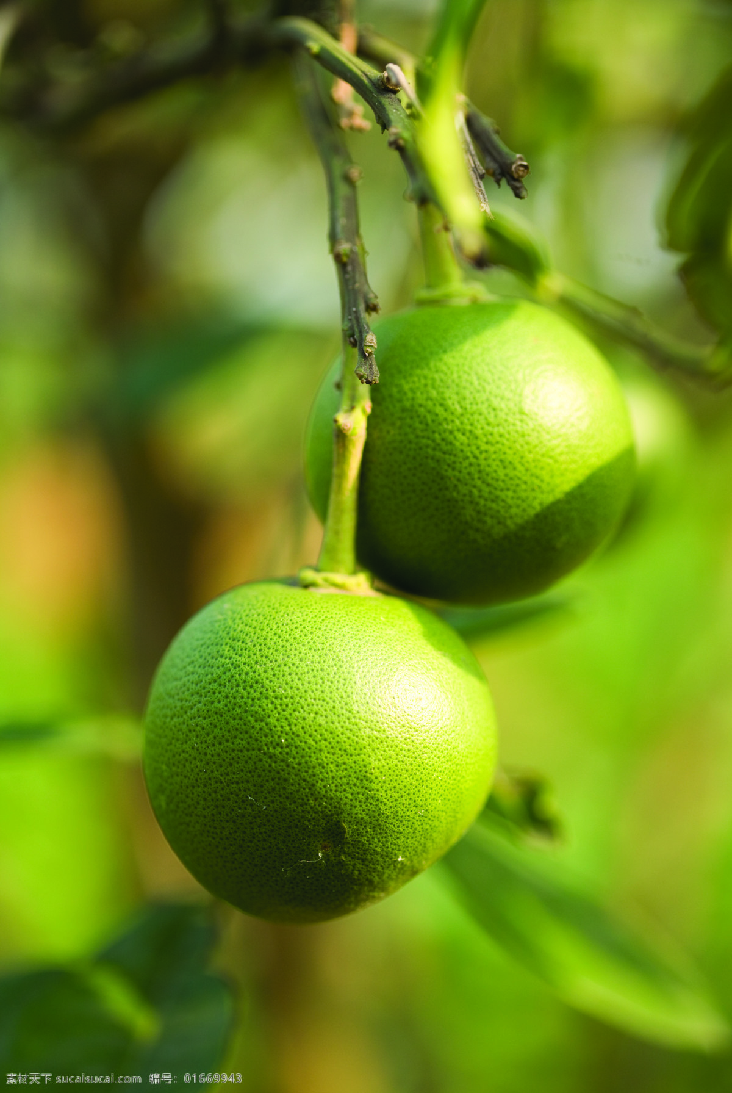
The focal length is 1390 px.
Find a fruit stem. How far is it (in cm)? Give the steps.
Pixel: (351, 332)
Edges: (303, 52), (355, 591)
Span in pixels = √((355 − 303)² + (591 − 52)²) = 542 px
Real span ≈ 11.1 cm
Depth = focal length × real span ÷ span in pixels = 1390 × 11.1 ÷ 542 = 28.5 cm
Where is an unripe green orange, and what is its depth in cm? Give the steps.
Pixel: (315, 746)
Edges: (151, 791), (488, 700)
Span in pixels = √((488 − 151)² + (791 − 700)²) = 349 px
Real span ≈ 6.9 cm
Depth = focal length × real span ÷ span in pixels = 1390 × 6.9 ÷ 349 = 27.5 cm
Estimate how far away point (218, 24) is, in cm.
35.1
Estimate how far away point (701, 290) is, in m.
0.341
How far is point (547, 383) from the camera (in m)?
0.293
